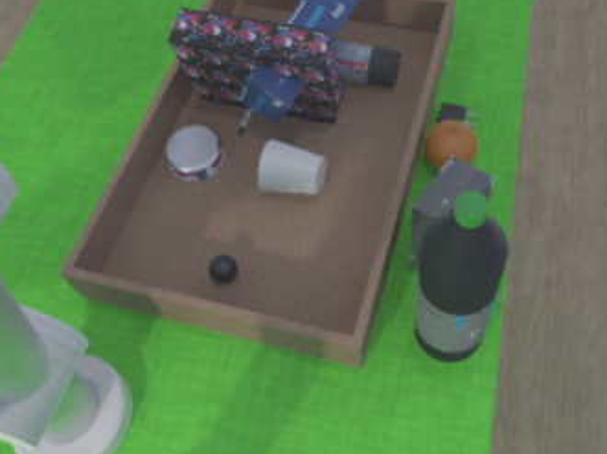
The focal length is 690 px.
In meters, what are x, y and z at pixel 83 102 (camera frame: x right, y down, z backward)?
(-0.362, -0.207, -1.152)

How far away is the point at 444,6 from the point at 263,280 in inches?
20.75

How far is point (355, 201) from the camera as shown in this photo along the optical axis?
997mm

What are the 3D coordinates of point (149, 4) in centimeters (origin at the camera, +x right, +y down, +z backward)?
(-27.8, -40.5, -125.3)

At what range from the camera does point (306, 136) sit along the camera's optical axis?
106.4 cm

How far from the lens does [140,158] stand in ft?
3.343

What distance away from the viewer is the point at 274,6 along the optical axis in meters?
1.204

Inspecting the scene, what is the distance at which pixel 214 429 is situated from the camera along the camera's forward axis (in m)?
0.863

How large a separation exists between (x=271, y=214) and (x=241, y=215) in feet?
0.141

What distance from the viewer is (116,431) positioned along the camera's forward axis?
843mm

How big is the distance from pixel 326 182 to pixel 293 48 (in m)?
0.204

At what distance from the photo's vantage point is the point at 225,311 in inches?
33.69

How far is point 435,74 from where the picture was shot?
1.006 m
